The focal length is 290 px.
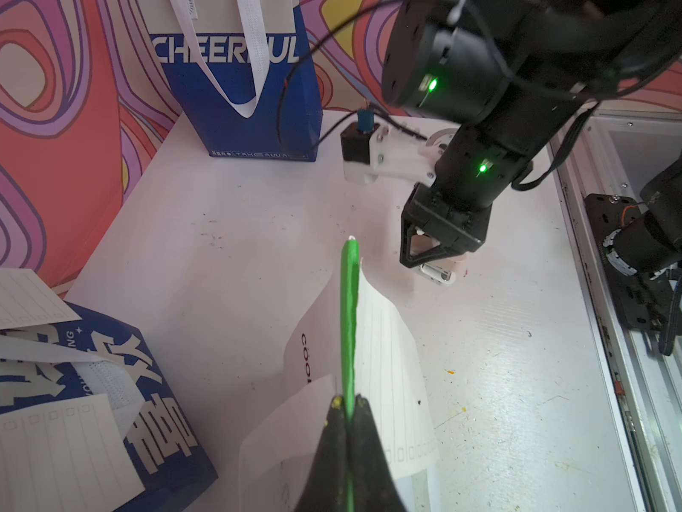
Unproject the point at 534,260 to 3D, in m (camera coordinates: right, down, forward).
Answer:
(0.273, 0.006, 0.400)

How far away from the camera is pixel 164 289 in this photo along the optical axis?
0.406m

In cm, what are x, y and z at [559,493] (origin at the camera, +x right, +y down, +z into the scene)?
(21.8, 22.2, 28.4)

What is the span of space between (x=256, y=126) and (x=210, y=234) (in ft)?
0.572

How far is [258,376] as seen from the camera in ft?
1.138

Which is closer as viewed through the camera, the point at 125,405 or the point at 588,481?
the point at 125,405

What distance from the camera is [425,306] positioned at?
1.237ft

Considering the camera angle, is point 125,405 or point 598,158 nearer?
point 125,405

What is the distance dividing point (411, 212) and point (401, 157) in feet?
0.160

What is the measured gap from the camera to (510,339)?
1.158 feet

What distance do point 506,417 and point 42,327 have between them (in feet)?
1.441

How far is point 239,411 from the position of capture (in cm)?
33.1

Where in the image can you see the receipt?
(386, 354)

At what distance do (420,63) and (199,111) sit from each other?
399mm

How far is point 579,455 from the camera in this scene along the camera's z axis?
29.8 cm

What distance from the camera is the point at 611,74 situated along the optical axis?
15.5cm

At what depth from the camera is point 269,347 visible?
36.2 cm
